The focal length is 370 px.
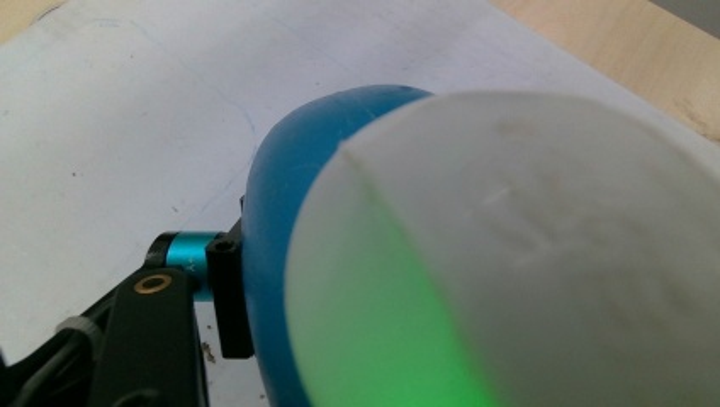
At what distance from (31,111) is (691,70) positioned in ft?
1.616

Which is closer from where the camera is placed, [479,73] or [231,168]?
[231,168]

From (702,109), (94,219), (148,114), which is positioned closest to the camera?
(94,219)

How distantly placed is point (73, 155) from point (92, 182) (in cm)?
2.5

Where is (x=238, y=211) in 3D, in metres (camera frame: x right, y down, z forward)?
(-0.075, 0.005, 0.226)

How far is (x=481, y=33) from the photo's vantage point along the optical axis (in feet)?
0.911

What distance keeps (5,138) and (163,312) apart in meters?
0.267

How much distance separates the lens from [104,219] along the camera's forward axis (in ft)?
0.729

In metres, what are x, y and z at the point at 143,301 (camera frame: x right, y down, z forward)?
(-0.042, 0.019, 0.070)

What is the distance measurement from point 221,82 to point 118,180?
9.4cm

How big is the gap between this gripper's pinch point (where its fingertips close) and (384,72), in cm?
18.0

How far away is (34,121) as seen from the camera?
0.244 metres

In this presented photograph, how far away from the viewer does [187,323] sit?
0.066m

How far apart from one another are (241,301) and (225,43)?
24.1 centimetres

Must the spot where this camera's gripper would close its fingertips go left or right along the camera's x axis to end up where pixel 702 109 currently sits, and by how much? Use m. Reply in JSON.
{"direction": "right", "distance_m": 0.253}

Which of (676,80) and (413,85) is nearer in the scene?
(413,85)

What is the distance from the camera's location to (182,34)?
0.270 m

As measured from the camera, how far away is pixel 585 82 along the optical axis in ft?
0.868

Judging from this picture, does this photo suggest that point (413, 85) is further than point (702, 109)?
No

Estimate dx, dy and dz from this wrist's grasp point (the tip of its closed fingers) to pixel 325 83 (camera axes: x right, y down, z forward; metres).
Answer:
(-0.034, -0.086, 0.147)

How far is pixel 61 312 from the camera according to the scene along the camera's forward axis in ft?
0.669

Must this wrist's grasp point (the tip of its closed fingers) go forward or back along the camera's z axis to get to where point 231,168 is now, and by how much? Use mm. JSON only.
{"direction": "forward", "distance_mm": 124}

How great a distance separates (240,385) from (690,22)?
17.41 inches

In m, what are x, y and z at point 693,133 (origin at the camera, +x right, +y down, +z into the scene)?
(0.231, -0.049, 0.253)

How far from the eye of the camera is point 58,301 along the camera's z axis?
0.675ft

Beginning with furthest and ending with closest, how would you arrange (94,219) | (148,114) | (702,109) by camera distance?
(702,109)
(148,114)
(94,219)

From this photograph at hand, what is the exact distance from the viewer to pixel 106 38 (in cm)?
26.8
